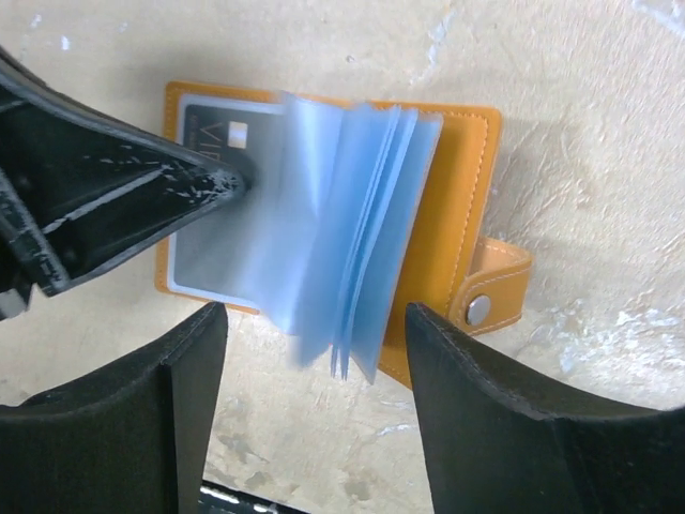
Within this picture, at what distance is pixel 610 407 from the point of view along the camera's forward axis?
70 millimetres

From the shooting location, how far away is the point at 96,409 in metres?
0.064

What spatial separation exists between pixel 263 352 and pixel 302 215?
8.2 centimetres

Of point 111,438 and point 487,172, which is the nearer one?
point 111,438

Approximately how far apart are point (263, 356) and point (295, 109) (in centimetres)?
12.0

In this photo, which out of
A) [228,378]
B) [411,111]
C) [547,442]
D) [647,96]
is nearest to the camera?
[547,442]

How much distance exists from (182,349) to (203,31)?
0.547 feet

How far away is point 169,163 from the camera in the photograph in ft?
0.579

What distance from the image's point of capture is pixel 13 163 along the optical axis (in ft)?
0.489

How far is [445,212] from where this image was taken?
0.497 feet

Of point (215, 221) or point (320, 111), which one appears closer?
point (320, 111)

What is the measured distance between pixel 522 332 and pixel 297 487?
0.142m

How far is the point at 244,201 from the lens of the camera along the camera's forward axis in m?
0.209

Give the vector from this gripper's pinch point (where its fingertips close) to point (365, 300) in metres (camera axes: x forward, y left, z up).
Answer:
(0.005, -0.016, 0.003)

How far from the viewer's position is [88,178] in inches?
6.42

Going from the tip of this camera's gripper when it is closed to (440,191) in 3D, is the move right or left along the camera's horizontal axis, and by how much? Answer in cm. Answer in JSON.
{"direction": "right", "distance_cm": 4.0}

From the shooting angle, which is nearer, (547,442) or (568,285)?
(547,442)

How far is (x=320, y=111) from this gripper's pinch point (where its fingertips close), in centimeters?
7.7

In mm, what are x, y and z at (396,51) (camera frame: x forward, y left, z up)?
(189, -21, 82)

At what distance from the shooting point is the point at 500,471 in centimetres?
7.4

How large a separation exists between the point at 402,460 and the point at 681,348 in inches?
4.90

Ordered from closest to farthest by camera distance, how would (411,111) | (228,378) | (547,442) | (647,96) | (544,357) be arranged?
(547,442), (411,111), (647,96), (544,357), (228,378)

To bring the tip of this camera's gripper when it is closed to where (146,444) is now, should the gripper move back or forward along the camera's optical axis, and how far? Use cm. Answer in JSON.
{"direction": "back", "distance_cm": 7.0}

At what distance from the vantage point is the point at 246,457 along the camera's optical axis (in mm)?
247

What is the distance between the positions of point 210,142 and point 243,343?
99 millimetres

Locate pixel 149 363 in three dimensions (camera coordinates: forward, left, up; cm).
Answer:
(9.1, 3.9, -2.1)

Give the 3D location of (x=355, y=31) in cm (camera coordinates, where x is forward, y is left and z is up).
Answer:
(19.2, -0.5, 9.2)
